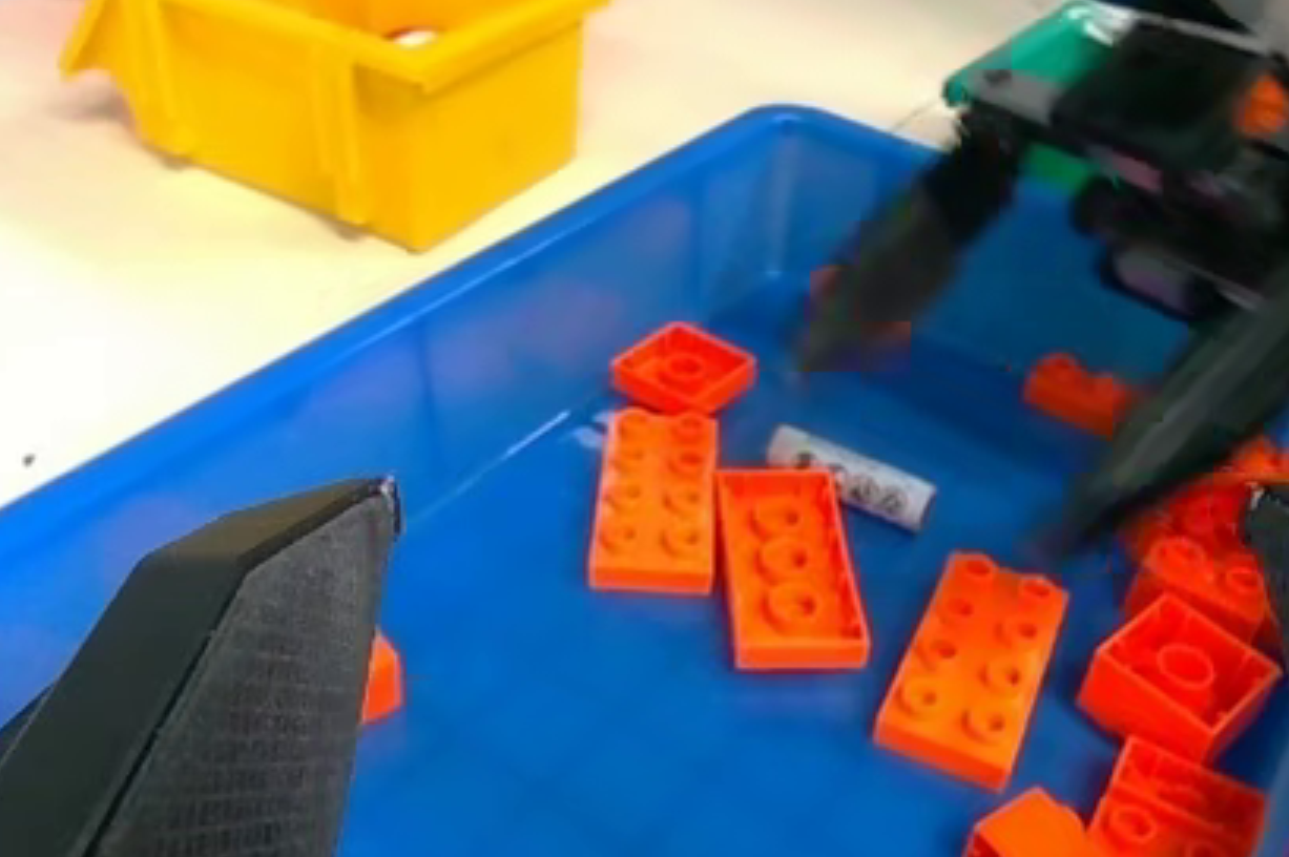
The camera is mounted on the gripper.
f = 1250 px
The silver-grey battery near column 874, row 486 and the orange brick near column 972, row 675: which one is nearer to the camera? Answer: The orange brick is nearer.
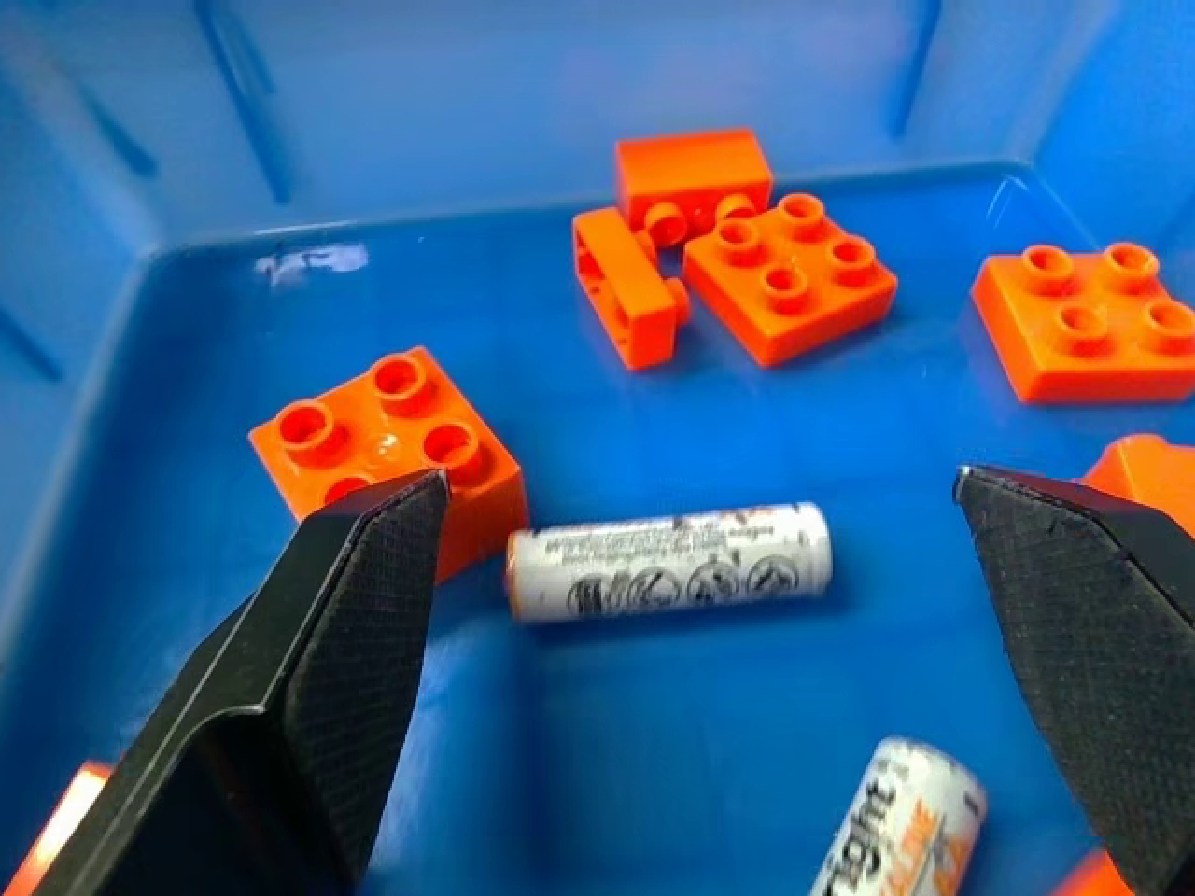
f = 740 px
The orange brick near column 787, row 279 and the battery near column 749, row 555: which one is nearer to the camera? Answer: The battery is nearer.
